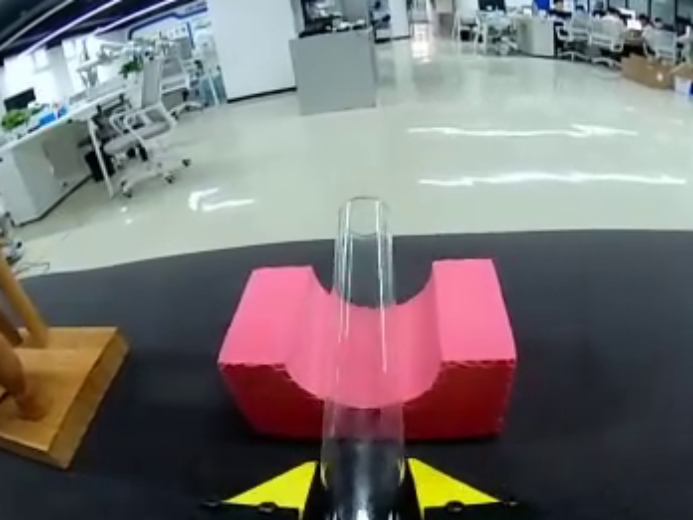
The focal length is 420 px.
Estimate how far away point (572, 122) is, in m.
2.956
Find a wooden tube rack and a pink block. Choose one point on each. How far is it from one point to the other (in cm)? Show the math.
Wooden tube rack: pixel (22, 387), depth ≈ 11.9 cm
Pink block: pixel (451, 347), depth ≈ 10.7 cm
Offset across the image ≈ 15.7 cm
Depth offset = 11.9 - 10.7 = 1.2 cm
Total distance = √(offset across the image² + depth offset²) = √(15.7² + 1.2²) = 15.7 cm
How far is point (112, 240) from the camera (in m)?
2.098
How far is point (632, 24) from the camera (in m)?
4.229
